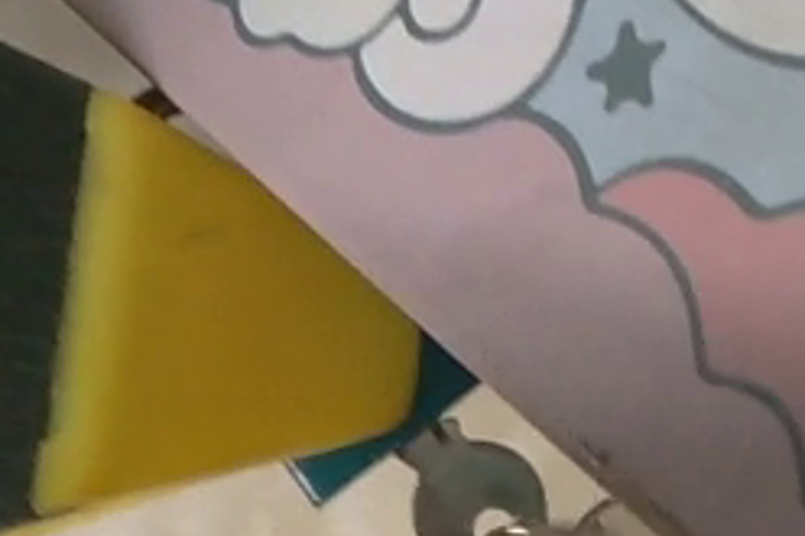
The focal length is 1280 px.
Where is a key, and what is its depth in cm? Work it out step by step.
Position in the image: (475, 485)
Edge pixels: (414, 511), (545, 487)
Size in the image = √((545 - 414)² + (511 - 487)²) = 133 px
True size ≈ 1.4 cm
Distance = focal length × true size / size in the image = 1280 × 1.4 / 133 = 13.5 cm
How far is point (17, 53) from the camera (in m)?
0.11
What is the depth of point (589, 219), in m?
0.08
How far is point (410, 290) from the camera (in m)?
0.09
